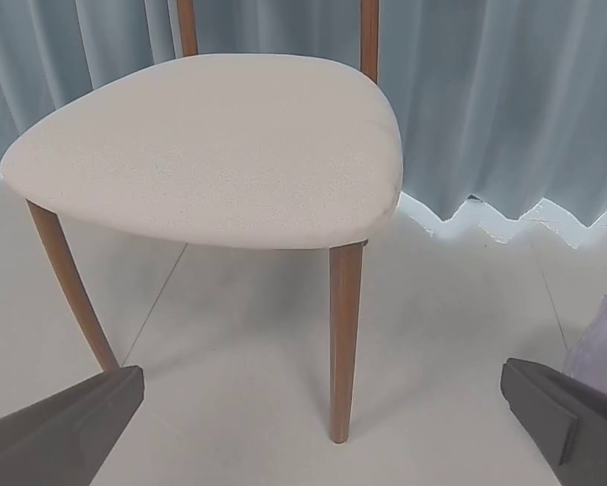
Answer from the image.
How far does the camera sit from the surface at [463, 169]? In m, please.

0.782 metres

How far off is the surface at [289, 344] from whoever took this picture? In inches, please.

26.9 inches

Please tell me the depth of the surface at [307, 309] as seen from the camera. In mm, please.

737 millimetres

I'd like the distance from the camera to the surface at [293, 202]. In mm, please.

280 millimetres

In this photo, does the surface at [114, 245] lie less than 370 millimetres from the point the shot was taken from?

no

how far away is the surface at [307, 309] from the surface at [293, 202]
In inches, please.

19.0 inches

